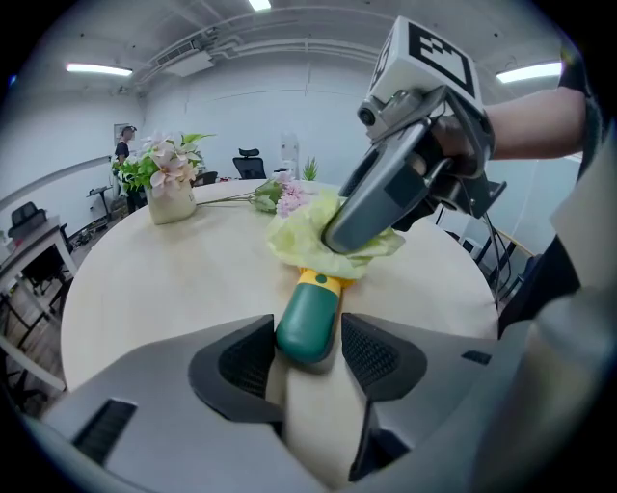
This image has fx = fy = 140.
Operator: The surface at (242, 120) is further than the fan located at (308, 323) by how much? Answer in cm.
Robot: 202.1 centimeters
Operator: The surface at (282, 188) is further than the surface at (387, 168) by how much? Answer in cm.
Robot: 23.1 centimeters
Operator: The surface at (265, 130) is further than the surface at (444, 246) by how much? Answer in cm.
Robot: 192.4 centimeters
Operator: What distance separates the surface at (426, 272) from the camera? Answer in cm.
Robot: 18.9 centimeters
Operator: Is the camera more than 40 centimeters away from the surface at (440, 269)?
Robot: No
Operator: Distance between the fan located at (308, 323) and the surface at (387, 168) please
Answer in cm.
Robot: 10.7 centimeters
